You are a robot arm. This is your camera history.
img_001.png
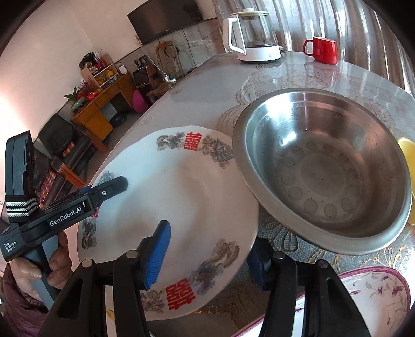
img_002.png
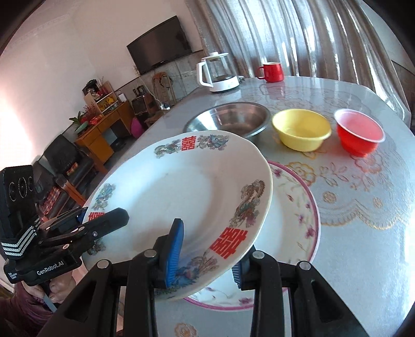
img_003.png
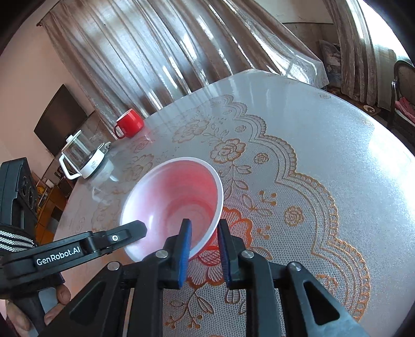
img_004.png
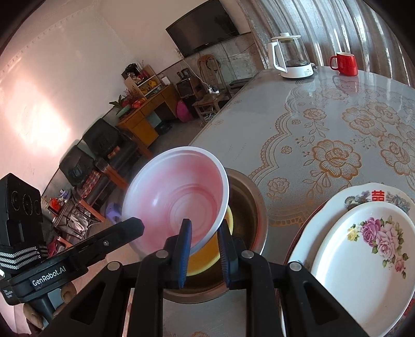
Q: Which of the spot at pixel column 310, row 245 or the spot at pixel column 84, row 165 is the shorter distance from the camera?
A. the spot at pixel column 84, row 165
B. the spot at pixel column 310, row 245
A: B
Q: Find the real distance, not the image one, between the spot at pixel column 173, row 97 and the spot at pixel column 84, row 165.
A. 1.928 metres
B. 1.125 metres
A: A
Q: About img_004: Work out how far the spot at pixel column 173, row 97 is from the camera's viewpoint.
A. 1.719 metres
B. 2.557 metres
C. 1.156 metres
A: B
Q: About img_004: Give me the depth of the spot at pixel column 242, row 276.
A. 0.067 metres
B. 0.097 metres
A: A
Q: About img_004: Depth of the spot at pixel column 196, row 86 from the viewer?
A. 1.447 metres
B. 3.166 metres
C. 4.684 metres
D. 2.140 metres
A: D
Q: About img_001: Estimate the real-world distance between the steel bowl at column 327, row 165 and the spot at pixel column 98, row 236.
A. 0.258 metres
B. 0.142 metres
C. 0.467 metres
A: A
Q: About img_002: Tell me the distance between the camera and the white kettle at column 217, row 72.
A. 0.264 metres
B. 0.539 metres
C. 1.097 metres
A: B
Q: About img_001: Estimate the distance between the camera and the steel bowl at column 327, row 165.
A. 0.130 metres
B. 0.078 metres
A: A
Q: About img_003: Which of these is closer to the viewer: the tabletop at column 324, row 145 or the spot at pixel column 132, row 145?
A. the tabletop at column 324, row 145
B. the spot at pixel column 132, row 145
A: A
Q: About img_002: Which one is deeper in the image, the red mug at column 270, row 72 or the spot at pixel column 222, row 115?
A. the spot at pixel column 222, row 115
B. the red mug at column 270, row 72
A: B
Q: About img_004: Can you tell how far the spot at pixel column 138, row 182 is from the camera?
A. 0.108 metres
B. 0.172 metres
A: B
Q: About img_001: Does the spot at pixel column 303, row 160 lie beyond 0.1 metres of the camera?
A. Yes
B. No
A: A
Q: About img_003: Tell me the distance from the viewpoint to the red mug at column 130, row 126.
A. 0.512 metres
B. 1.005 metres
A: A
